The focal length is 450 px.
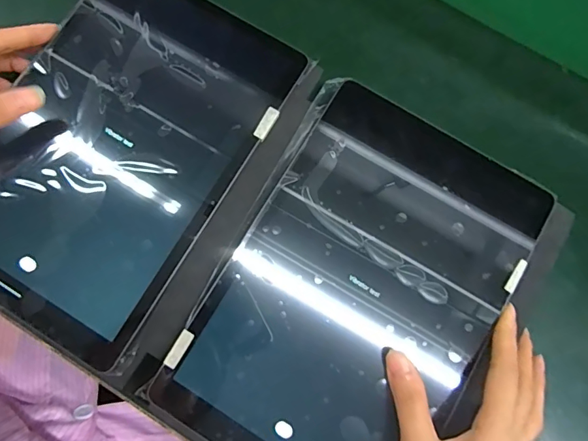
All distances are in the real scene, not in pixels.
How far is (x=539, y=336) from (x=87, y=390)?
0.389m

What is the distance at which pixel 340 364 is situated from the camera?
288 millimetres

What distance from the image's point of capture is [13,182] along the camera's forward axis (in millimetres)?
279

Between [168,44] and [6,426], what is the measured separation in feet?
0.958

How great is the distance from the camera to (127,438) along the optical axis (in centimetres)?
42.2

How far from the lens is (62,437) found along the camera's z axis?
372 millimetres

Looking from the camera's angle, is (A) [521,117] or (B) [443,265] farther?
(A) [521,117]

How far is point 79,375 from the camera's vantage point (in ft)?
1.407

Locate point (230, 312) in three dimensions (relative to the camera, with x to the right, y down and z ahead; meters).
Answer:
(-0.041, 0.058, 0.286)

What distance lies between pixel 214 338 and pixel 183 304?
0.030m

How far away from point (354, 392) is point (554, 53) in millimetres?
312

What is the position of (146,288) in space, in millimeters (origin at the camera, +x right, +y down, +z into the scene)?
(-95, 44, 281)

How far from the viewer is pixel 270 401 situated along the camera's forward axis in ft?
0.920

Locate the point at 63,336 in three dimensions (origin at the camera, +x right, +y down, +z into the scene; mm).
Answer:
(-144, 73, 268)

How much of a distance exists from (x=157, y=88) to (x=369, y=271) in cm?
19.1

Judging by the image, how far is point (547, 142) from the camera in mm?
368

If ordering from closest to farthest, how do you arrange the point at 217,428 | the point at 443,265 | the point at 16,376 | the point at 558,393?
the point at 217,428
the point at 443,265
the point at 558,393
the point at 16,376

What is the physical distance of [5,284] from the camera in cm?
26.5

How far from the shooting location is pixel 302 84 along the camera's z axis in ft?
1.055

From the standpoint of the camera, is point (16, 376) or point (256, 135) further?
point (16, 376)

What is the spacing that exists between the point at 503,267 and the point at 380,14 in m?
0.217

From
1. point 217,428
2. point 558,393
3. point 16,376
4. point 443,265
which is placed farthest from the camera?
point 16,376

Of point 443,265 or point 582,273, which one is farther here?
point 582,273
